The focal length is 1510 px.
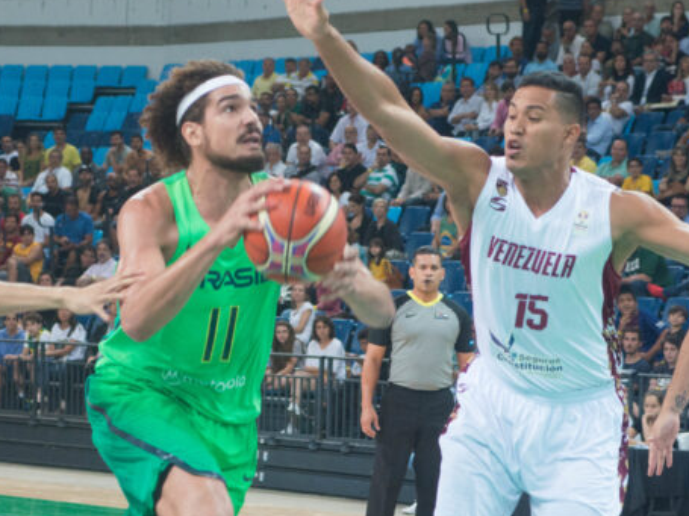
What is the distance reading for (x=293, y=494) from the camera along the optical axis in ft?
53.0

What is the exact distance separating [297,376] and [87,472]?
145 inches

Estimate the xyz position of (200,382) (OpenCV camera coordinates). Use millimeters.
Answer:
(-490, 423, 5142)

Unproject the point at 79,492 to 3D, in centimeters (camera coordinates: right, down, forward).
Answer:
(-275, 243, 1561)

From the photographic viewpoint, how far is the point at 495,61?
2131cm

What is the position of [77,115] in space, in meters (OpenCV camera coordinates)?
(-4.84, -2.59, 27.40)

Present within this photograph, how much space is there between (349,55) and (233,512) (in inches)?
63.6

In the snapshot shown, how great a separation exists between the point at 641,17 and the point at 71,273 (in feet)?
27.4

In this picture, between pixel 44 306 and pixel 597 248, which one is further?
pixel 597 248

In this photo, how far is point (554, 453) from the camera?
5371 millimetres

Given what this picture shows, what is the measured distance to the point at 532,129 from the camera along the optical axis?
551 centimetres

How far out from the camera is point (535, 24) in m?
21.8

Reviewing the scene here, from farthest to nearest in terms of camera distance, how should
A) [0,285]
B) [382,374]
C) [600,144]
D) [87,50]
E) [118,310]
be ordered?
[87,50] → [600,144] → [382,374] → [118,310] → [0,285]

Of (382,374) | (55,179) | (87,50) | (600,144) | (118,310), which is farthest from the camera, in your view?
(87,50)

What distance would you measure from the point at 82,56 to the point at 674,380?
24379mm

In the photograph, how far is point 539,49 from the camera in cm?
2087

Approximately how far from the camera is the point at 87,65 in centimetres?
2940

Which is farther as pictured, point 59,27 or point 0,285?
point 59,27

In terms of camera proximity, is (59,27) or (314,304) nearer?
(314,304)

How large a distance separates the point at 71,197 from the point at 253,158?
16.9m

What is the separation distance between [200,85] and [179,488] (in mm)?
1503

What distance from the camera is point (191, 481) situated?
4870 millimetres

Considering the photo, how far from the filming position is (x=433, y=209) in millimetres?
18935
